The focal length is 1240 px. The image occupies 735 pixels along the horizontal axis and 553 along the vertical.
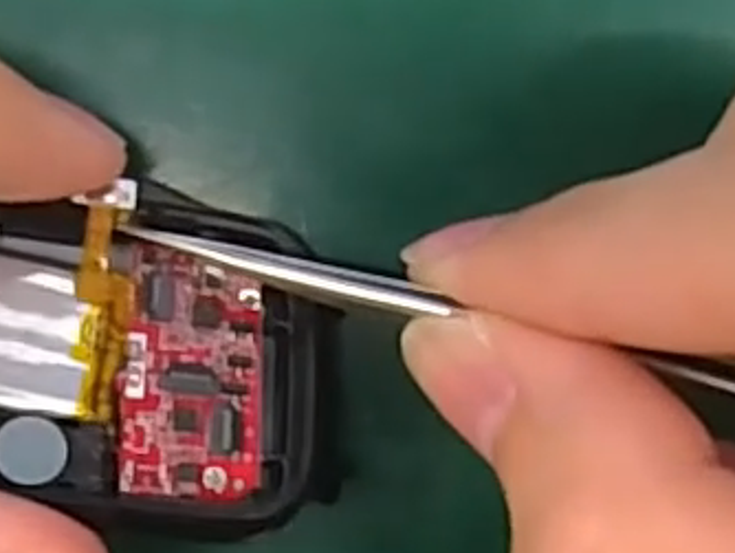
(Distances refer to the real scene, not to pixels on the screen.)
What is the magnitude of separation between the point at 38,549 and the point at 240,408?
2.8 cm

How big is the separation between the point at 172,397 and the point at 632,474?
5.0 cm

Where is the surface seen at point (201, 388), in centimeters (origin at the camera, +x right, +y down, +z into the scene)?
(-1.7, 1.2, 12.9)

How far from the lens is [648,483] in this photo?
0.10m

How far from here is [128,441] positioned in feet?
0.41

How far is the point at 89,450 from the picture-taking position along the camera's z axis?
121 millimetres

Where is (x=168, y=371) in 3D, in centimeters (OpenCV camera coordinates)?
(-2.1, 1.0, 12.9)

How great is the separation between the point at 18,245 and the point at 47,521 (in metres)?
0.04

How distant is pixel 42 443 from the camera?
0.12 meters

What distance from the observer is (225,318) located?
0.439 ft

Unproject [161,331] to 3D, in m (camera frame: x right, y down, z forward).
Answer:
(-0.022, 0.006, 0.131)

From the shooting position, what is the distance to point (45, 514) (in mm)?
112

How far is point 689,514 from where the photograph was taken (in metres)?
0.10

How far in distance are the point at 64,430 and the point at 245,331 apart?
0.02m

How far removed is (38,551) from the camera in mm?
109

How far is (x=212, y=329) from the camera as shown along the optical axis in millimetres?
133
